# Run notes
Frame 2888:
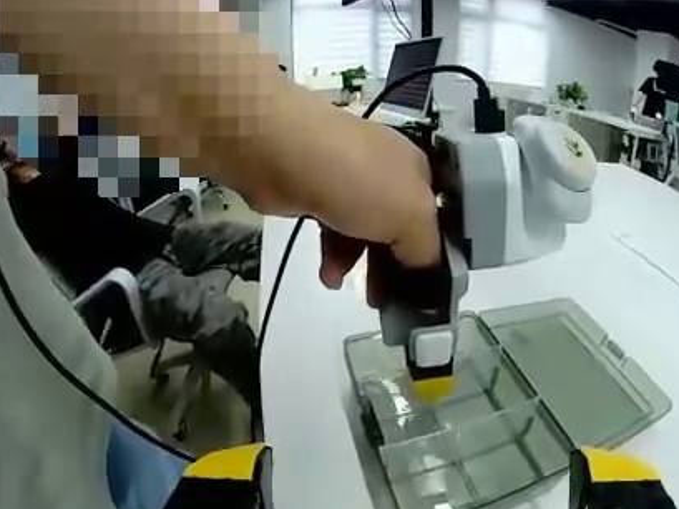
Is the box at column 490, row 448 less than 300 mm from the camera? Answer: Yes.
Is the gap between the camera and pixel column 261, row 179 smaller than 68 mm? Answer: No.
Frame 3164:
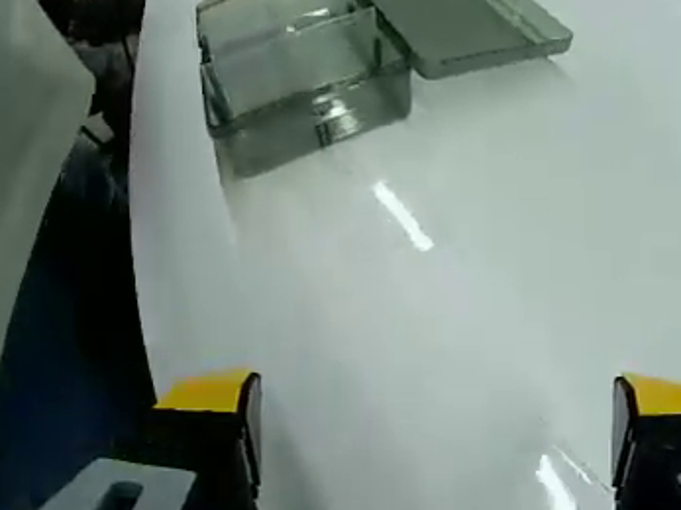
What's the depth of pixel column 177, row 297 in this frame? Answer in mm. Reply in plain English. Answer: About 211 mm.
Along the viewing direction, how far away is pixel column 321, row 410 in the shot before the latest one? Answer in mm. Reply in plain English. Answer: About 267 mm from the camera.
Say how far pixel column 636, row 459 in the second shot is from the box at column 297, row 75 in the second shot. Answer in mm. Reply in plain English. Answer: Straight line: 260 mm.
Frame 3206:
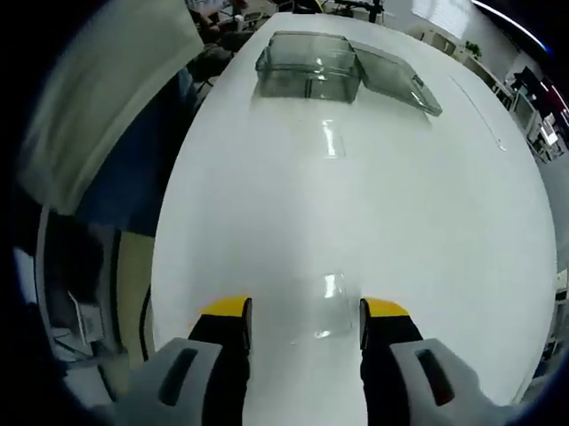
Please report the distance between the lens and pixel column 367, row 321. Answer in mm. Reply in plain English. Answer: It's about 77 mm away.
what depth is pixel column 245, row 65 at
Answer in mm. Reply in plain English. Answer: I'd say 223 mm.
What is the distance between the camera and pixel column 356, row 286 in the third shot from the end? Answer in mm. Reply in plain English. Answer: About 416 mm from the camera.
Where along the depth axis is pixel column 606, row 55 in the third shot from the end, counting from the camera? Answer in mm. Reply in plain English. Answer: 3586 mm.
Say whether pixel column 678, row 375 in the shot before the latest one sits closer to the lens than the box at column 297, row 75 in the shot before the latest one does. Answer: Yes.
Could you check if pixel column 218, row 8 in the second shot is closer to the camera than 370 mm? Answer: Yes.
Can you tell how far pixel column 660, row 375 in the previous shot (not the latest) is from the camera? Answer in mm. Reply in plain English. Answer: Around 146 mm.
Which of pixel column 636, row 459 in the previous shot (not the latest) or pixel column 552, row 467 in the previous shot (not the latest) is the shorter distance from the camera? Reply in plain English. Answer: That would be pixel column 636, row 459 in the previous shot (not the latest).
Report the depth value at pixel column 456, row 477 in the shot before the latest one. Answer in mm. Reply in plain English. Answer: I'd say 151 mm.
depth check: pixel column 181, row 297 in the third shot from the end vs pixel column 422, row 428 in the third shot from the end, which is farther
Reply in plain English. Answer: Pixel column 181, row 297 in the third shot from the end is the farther one.
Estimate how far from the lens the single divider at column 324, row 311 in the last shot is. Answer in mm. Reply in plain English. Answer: Somewhere near 122 mm.
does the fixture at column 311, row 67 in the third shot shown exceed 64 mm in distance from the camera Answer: Yes.
